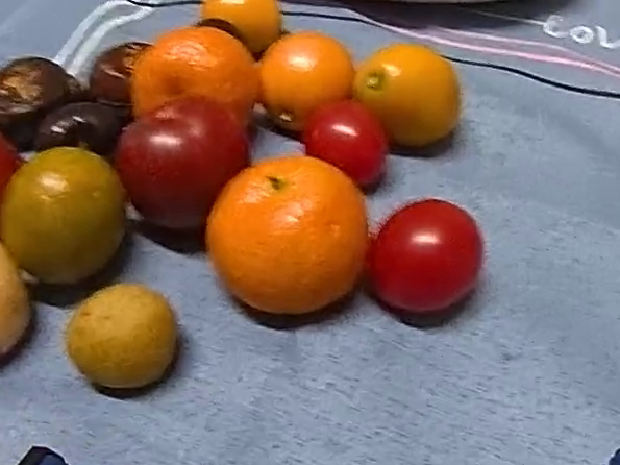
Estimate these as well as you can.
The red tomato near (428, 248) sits 165mm from the camera.
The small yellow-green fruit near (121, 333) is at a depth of 145mm.
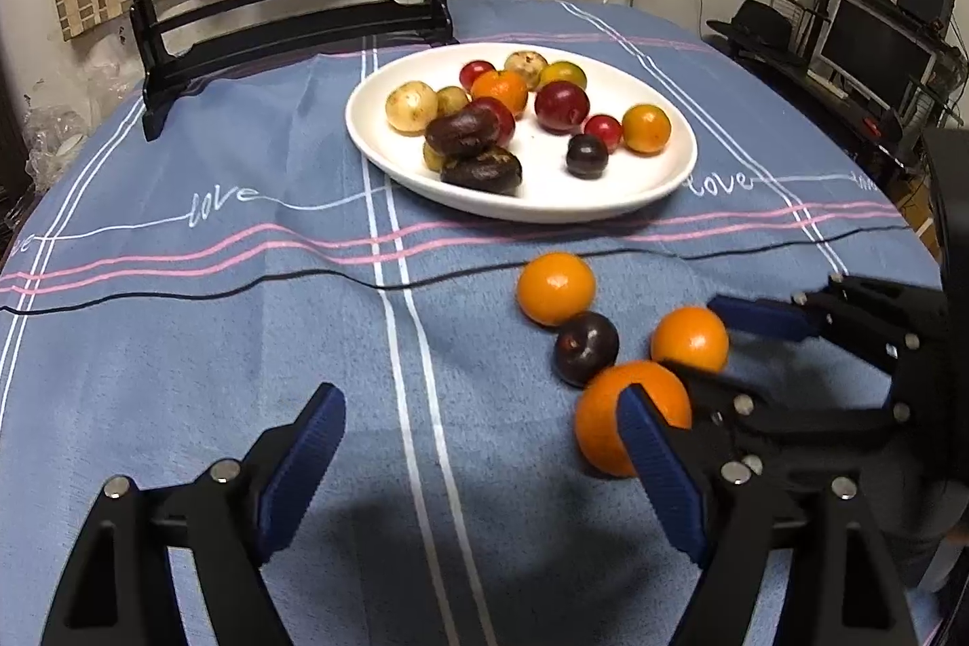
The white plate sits 203mm from the camera.
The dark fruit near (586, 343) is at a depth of 167mm.
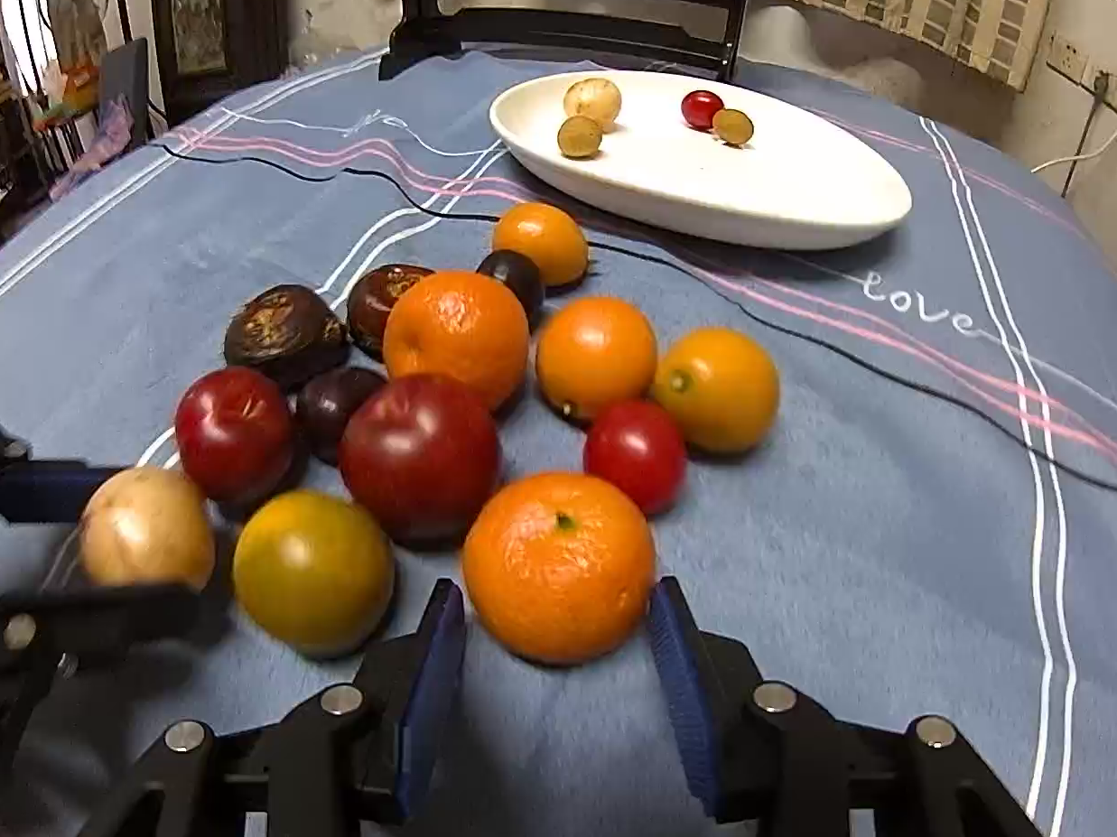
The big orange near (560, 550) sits 112mm from the camera.
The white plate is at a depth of 293mm.
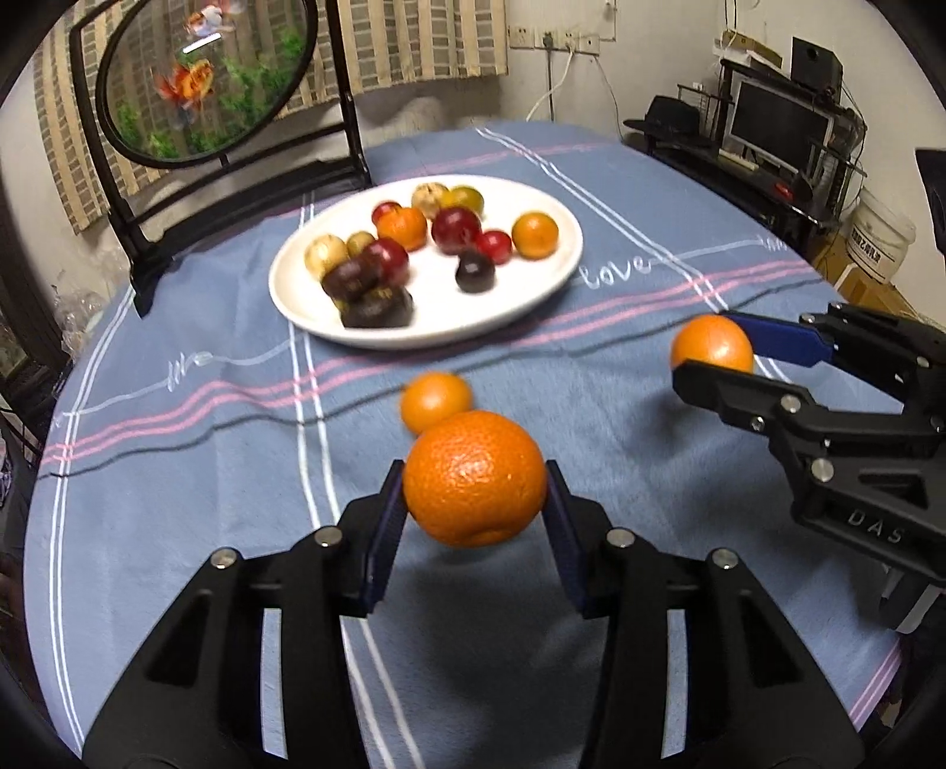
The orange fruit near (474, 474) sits 96mm from the camera.
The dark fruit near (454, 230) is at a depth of 272mm.
